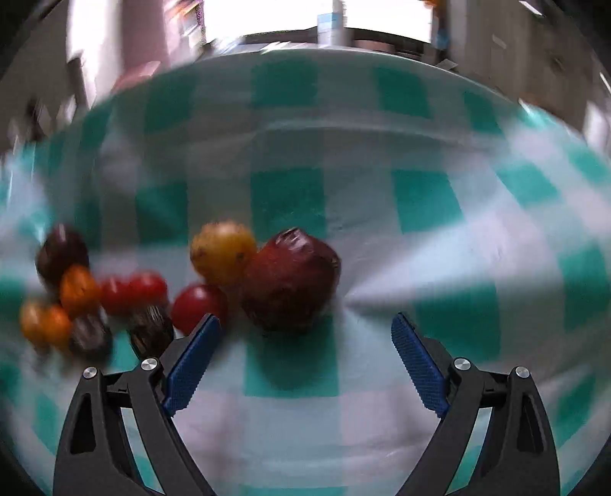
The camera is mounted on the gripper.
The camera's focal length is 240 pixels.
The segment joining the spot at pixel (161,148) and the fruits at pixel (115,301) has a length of 14 centimetres.
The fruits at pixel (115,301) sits 14 centimetres from the camera.
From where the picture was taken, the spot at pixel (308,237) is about 13 centimetres away.
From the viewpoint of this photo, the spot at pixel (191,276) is 17 centimetres away.
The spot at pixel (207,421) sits 10 centimetres from the camera.
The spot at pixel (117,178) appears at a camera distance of 17 centimetres.
